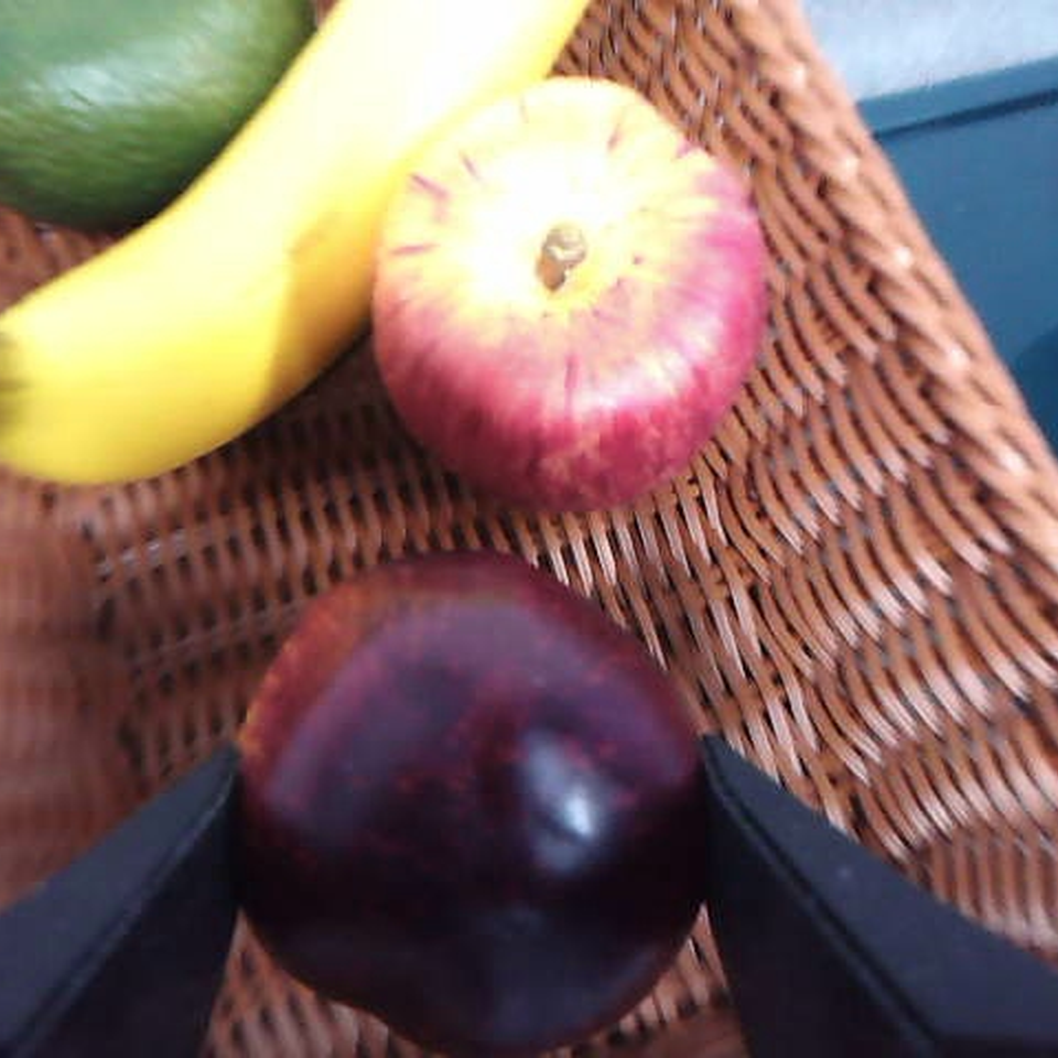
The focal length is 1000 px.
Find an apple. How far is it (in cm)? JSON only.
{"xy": [569, 314], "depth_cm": 15.5}
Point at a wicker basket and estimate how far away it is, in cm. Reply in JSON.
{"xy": [878, 589], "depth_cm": 18.0}
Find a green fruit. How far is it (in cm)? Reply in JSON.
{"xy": [78, 111], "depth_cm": 19.0}
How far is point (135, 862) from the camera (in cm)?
9.2
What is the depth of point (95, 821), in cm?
17.9
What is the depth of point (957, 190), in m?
0.25
